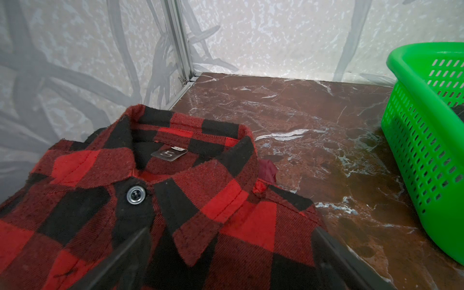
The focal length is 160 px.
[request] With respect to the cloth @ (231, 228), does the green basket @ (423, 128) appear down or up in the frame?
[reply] Up
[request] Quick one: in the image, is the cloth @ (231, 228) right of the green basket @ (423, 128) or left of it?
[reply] Left
